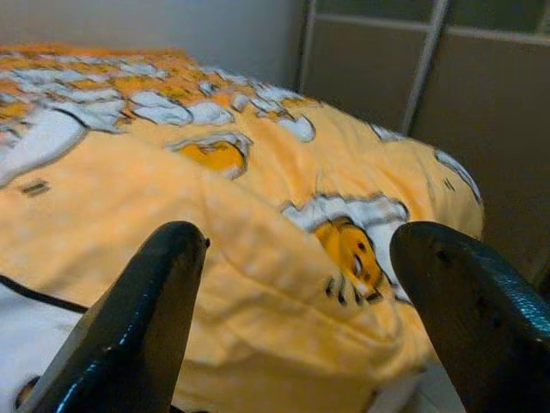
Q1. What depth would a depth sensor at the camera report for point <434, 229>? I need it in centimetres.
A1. 8.7 cm.

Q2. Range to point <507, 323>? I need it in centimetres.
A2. 6.0 cm.

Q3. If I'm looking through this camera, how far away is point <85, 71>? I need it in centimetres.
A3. 92.2 cm.

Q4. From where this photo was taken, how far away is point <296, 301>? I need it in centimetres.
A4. 31.3 cm.

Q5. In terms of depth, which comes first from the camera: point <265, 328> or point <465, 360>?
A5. Point <465, 360>.

